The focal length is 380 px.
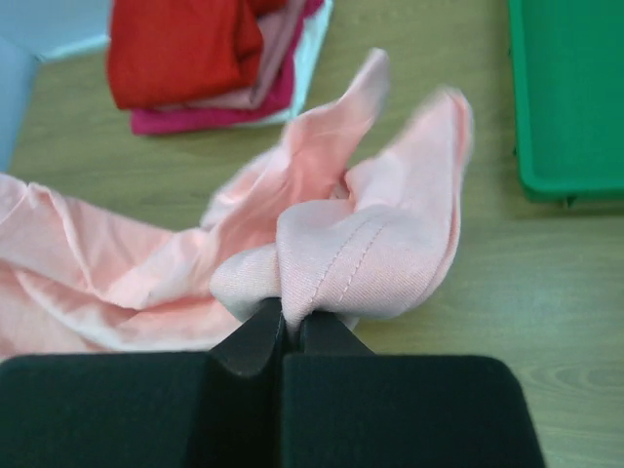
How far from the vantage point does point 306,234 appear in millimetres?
132

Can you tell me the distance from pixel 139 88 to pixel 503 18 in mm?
451

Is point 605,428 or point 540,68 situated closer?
point 605,428

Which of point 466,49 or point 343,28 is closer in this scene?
point 466,49

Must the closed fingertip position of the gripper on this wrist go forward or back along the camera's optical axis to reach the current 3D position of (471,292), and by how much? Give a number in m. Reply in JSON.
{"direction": "forward", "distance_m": 0.231}

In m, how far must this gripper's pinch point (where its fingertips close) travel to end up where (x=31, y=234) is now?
0.250

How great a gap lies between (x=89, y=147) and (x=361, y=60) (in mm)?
454

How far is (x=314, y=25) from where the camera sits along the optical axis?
0.523m

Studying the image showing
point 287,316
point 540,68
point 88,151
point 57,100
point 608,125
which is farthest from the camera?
point 57,100

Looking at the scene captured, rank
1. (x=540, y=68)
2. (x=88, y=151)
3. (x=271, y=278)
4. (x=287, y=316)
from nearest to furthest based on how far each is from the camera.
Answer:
(x=287, y=316) → (x=271, y=278) → (x=540, y=68) → (x=88, y=151)

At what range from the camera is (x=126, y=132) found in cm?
60.2

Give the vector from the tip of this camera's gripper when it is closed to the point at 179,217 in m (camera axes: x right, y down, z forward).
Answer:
(-0.177, -0.044, 0.370)

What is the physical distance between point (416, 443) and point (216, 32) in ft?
1.535

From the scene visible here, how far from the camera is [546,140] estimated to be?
0.395 m

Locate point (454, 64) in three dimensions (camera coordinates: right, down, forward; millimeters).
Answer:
(169, -206, 457)

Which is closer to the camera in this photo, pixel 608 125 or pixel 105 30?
pixel 608 125

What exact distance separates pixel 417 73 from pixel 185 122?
30.8 cm

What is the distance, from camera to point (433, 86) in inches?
18.01

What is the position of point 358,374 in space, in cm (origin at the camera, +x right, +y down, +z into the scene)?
(0.4, 1.2, 3.3)

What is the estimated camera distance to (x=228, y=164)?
520 millimetres

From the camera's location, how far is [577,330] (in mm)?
343

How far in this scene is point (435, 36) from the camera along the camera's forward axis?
47.6cm

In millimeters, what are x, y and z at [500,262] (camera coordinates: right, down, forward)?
(185, 27, 379)

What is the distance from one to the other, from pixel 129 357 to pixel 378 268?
0.303ft

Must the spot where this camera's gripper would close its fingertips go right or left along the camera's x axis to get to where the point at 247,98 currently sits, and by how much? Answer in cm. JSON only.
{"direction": "left", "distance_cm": 6.9}

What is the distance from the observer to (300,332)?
0.094m

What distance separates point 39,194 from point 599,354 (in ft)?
1.554
